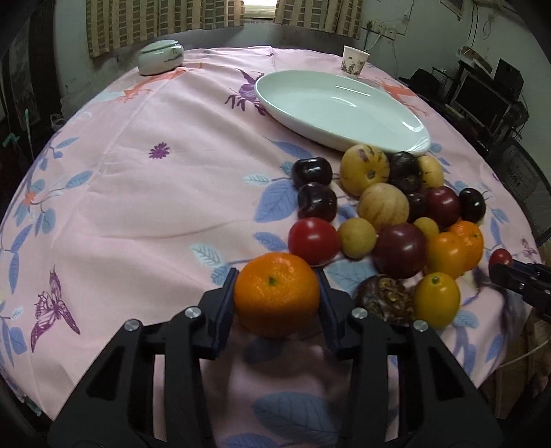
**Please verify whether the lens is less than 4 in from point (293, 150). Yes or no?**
no

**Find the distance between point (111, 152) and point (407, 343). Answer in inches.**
My estimate is 12.2 in.

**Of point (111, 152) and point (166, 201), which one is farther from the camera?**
Point (111, 152) is farther.

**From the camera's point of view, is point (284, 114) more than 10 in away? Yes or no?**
no

